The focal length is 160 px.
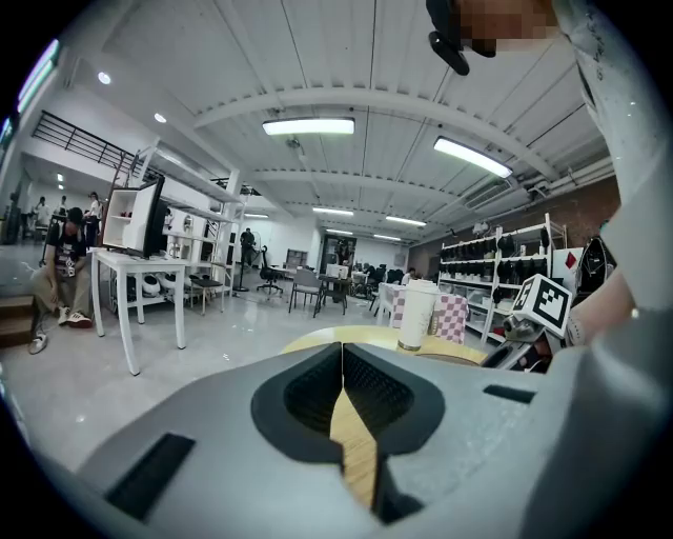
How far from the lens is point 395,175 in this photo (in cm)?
284.3

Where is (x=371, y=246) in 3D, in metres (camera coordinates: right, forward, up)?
(1.037, 4.995, 0.640)

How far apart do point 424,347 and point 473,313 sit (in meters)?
3.120

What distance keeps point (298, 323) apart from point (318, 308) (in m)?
0.687

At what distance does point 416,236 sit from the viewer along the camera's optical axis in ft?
15.481

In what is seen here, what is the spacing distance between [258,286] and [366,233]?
3402 mm

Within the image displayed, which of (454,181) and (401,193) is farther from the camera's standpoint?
(401,193)

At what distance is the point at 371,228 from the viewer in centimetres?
475.9

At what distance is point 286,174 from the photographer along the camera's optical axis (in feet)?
10.503

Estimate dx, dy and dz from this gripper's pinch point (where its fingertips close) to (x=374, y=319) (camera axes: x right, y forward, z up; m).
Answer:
(0.657, 2.740, -0.934)

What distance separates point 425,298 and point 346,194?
4176mm

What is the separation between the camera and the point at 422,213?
14.169ft

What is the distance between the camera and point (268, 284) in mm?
3646

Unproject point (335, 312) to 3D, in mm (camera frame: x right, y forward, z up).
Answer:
(-64, 2993, -876)

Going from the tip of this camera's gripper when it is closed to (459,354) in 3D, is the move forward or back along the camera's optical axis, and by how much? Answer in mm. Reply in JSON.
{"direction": "forward", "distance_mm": 244}

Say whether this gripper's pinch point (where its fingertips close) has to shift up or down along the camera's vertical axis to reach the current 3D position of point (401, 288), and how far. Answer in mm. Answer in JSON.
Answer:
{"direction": "down", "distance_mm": 153}

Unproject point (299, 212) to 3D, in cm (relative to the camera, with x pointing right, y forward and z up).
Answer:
(-125.8, 475.5, 171.8)

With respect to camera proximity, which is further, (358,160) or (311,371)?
(358,160)

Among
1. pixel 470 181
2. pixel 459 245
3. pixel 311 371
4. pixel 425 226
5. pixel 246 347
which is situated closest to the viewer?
pixel 311 371

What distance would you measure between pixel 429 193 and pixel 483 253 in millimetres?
1670

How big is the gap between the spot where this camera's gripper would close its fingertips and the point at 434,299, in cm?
37.0

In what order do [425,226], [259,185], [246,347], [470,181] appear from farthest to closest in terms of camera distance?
[425,226], [259,185], [470,181], [246,347]

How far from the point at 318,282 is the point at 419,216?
3.945 metres

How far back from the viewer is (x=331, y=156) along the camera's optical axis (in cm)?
258.4

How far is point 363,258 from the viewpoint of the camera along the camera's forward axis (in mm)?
5008

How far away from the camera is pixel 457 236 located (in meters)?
4.016

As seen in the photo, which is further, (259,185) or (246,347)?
(259,185)
